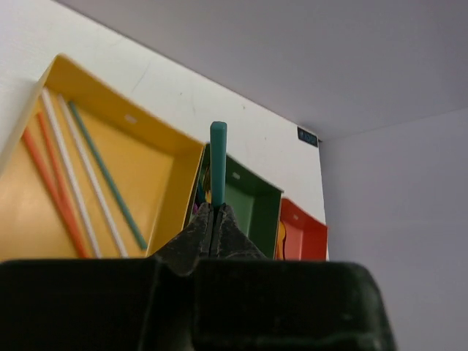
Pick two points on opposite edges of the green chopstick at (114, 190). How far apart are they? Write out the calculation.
Physical span ≈ 18.7 cm
Opposite edges: (69, 102), (144, 248)
Span in pixels = √((144 − 69)² + (248 − 102)²) = 164 px
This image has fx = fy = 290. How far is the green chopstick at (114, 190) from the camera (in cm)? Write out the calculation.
Distance from the camera = focal length × physical span ÷ span in pixels = 290 × 18.7 ÷ 164 = 33.1 cm
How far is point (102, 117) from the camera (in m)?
0.33
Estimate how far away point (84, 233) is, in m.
0.30
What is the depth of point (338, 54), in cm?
43.7
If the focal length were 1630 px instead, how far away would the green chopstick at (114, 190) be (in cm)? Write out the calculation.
Distance from the camera = focal length × physical span ÷ span in pixels = 1630 × 18.7 ÷ 164 = 185.9 cm
